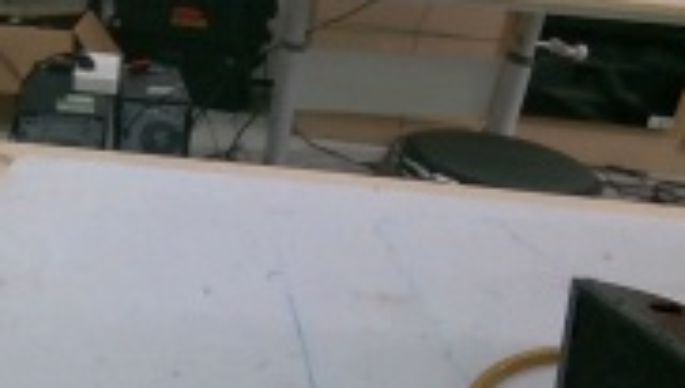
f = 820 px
The direct distance between the surface at (x=604, y=235) and the surface at (x=58, y=28) works out to 8.1 ft.
In this photo, of the surface at (x=468, y=16) and the surface at (x=604, y=235), the one closer to the camera is the surface at (x=604, y=235).
The z-distance from the camera to the surface at (x=573, y=186) is 4.4 ft.
Relative to the camera, the surface at (x=555, y=28) sits at a depth of 9.6 ft.
The distance from the surface at (x=468, y=99) to the surface at (x=348, y=201) is 6.3 ft.
